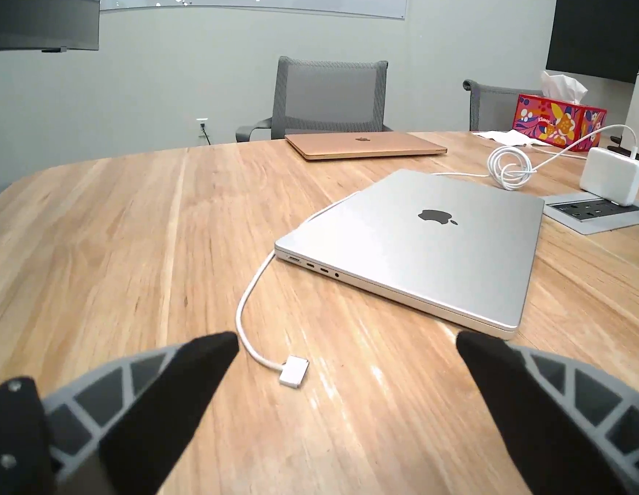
The spot at <399, 23> — depth? Answer: 91.9 inches
The port located at <292, 259> — depth? Answer: 12.9 inches
The MacBook located at <421, 238> — depth? Answer: 13.6 inches
The spot at <511, 2> — depth? Answer: 61.1 inches
The spot at <315, 389> — depth? Answer: 8.4 inches
The spot at <330, 284> — depth? Answer: 12.1 inches
Let me know the depth of the spot at <7, 250>. Answer: 14.1 inches
What's the camera depth reading for the spot at <544, 369>? Answer: 3.1 inches
